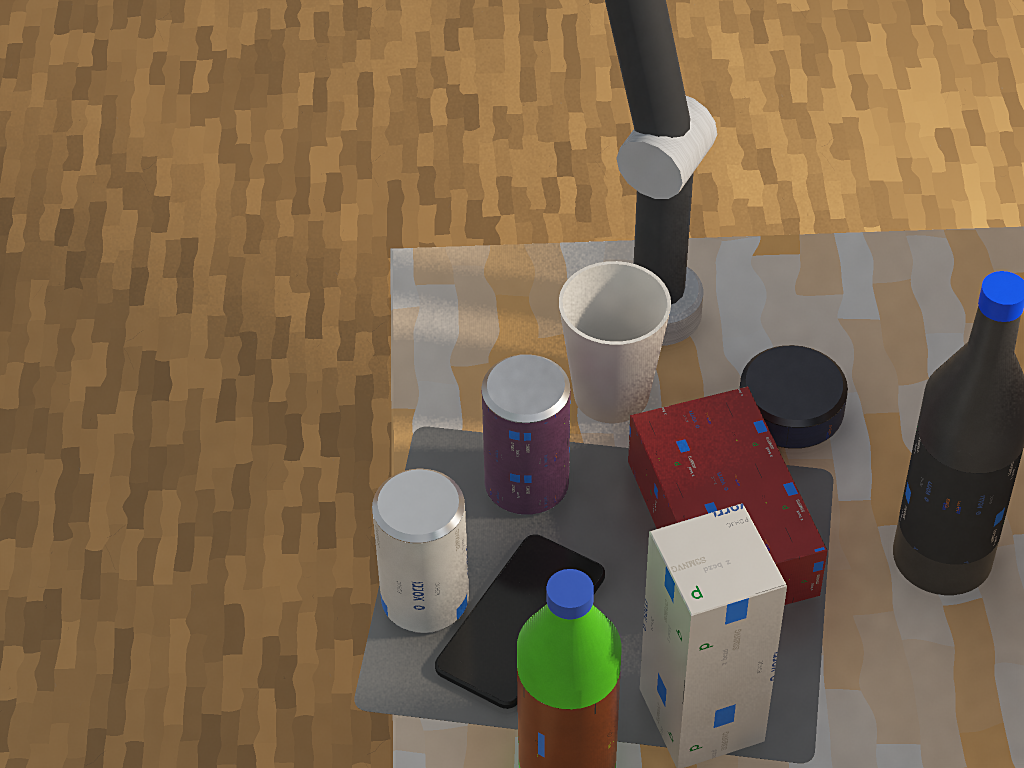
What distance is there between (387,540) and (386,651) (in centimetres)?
11.2

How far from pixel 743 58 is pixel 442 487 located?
1634mm

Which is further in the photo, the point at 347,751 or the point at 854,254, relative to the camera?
the point at 347,751

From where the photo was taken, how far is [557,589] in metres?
1.432

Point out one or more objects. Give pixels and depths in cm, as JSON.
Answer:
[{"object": "phone", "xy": [502, 619], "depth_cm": 167.3}, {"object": "bottle", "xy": [966, 451], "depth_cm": 156.2}]

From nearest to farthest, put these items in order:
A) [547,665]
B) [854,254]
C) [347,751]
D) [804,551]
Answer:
[547,665]
[804,551]
[854,254]
[347,751]

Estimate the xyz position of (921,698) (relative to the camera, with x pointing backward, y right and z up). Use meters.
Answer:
(-1.635, 0.297, -0.228)

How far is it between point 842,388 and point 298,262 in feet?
4.030

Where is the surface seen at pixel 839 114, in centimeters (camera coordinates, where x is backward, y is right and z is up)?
(-303.9, 44.2, 36.4)

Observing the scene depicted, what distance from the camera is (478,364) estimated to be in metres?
1.845

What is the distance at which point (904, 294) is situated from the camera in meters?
1.889

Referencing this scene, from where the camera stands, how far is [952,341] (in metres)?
1.855

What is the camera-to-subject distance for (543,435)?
65.69 inches

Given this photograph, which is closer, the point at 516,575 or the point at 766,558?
the point at 766,558

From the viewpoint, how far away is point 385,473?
8.706 ft

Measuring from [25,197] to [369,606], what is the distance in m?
0.807

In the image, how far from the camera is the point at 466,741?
161.6cm

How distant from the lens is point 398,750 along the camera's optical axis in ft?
5.289
